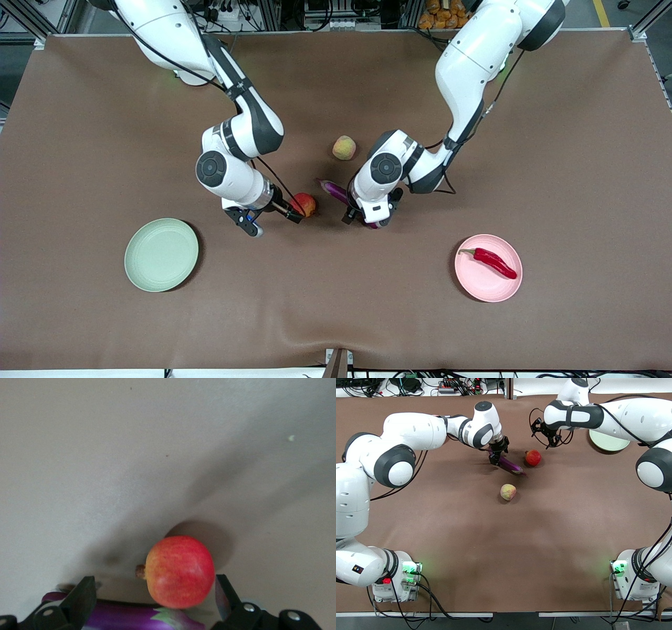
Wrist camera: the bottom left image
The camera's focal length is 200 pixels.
> I'm trying to tell which is farther from the camera, the fruit located at column 179, row 572 or the eggplant located at column 121, row 617.
The eggplant
> Planning a pinch grasp on the fruit located at column 179, row 572: how wide is it? (in cm) No need to be exact. Write numbers in words.
Seven centimetres
> How much distance lies between the fruit located at column 179, row 572 and the eggplant located at column 121, row 617, point to point? (in cm) No need to be exact. Write numbers in words.
Fifteen centimetres
